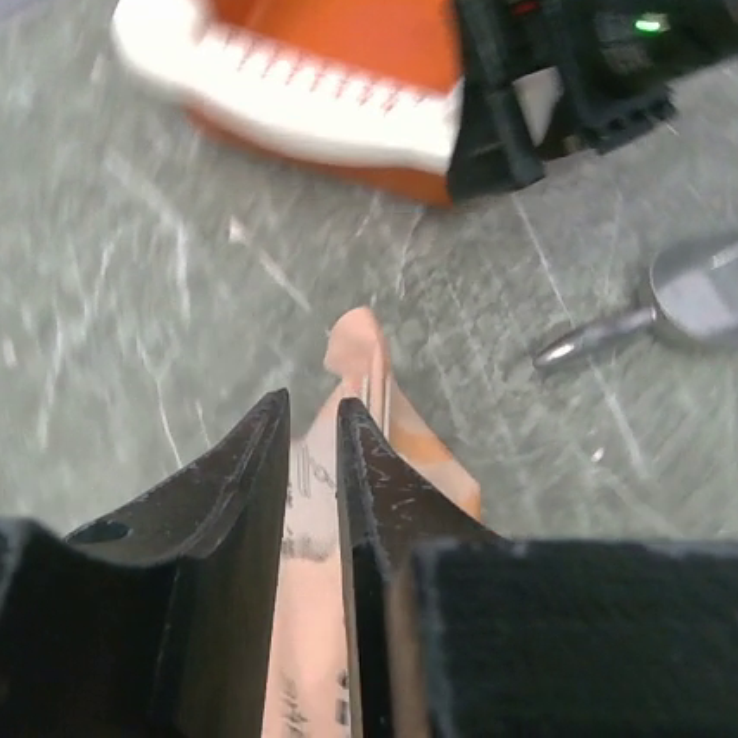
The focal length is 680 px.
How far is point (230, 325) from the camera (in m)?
0.47
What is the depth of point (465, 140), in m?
0.37
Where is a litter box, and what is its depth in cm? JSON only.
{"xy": [294, 28], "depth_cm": 56.5}
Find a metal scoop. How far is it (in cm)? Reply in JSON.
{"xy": [712, 289], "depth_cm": 46.6}
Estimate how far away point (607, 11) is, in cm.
30.7
